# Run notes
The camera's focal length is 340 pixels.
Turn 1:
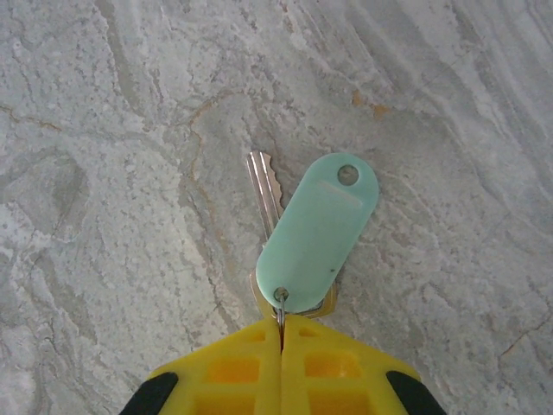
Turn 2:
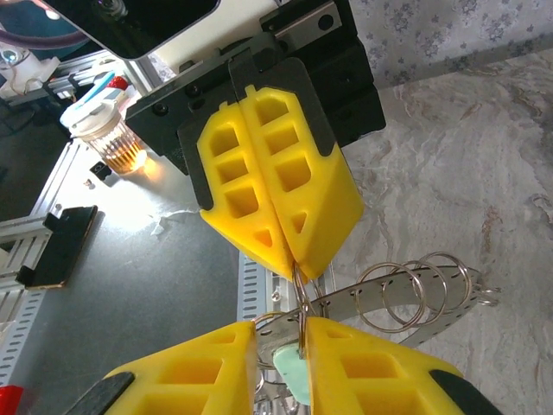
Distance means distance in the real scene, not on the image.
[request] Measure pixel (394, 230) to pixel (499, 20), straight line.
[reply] 46.9 cm
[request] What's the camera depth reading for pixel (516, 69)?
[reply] 57.8 cm
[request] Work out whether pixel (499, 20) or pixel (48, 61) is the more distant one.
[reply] Pixel (48, 61)
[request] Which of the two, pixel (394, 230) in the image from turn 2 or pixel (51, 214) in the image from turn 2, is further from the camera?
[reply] Pixel (51, 214) in the image from turn 2
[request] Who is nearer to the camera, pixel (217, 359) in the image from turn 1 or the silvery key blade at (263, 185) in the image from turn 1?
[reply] Pixel (217, 359) in the image from turn 1
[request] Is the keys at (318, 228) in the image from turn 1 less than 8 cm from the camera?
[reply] No
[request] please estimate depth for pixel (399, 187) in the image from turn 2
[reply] 49.2 cm
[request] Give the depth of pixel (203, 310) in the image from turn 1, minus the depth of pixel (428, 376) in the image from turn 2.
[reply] 4.6 cm
